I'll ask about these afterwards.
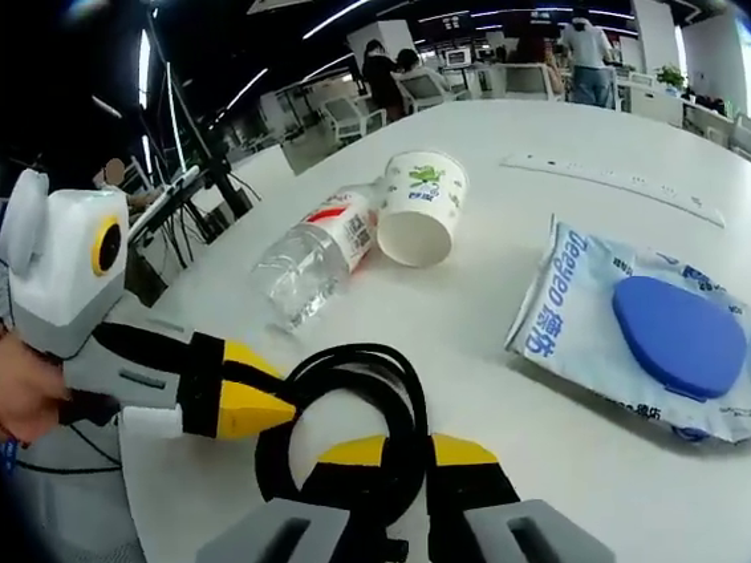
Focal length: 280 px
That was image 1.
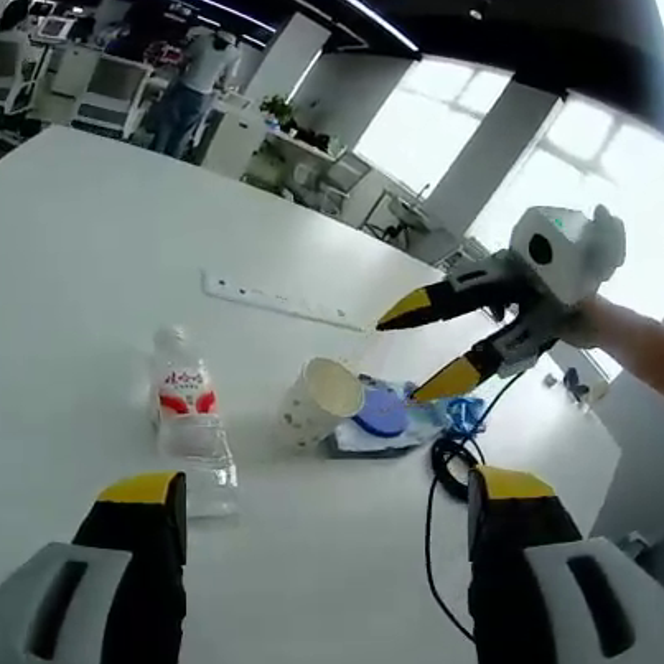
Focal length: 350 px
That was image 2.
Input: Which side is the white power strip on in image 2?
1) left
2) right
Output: 1
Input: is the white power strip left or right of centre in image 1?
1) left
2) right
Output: 2
